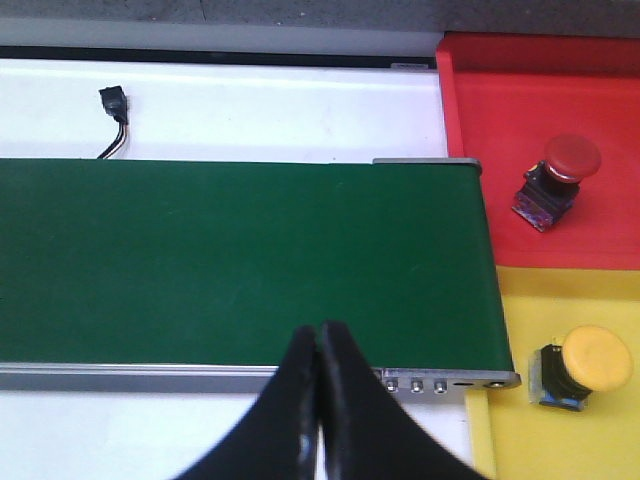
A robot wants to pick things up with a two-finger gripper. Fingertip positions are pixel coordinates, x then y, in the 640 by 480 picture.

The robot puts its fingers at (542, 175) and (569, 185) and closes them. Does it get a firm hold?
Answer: No

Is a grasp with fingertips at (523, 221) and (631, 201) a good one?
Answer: No

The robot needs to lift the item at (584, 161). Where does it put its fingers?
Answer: [[519, 159], [594, 199]]

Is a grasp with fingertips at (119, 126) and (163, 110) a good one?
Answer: No

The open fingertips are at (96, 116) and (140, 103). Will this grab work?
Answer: Yes

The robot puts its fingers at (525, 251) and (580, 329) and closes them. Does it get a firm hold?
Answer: No

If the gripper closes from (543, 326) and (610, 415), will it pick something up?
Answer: Yes

